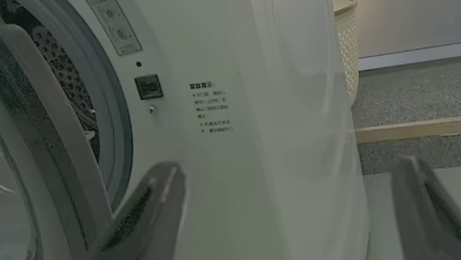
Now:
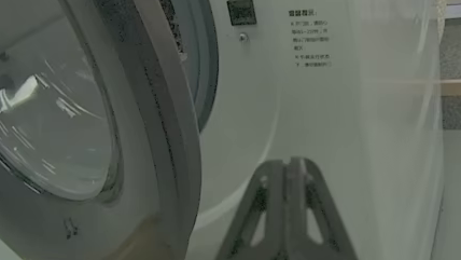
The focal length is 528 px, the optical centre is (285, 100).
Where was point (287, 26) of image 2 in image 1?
[189, 97]
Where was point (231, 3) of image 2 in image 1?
[138, 80]
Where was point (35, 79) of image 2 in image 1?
out of view
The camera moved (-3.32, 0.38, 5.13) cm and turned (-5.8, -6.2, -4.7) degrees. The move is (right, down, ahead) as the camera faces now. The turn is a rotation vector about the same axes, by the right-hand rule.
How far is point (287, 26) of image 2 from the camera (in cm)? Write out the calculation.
Match in image 1: (189, 97)
Lens distortion: small
With the camera's turn undone = (189, 97) rotated by (5.8, 6.2, 4.7) degrees = (249, 38)
Disparity in x = 249 - 287 = -38 px
Pixels from centre = 249 - 285 = -36 px
Depth = (focal length × move right - pixels from centre × move ahead) / disparity = (528 × (-3.32) - (-36) × 5.13) / (-38) = (-1752.96 - (-184.68)) / (-38) = -1568.28 / (-38) = 41.3 cm
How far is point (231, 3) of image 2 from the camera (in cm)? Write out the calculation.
Match in image 1: (138, 80)
Lens distortion: small
With the camera's turn undone = (138, 80) rotated by (5.8, 6.2, 4.7) degrees = (201, 18)
Disparity in x = 201 - 231 = -30 px
Pixels from centre = 201 - 285 = -84 px
Depth = (focal length × move right - pixels from centre × move ahead) / disparity = (528 × (-3.32) - (-84) × 5.13) / (-30) = (-1752.96 - (-430.92)) / (-30) = -1322.04 / (-30) = 44.1 cm
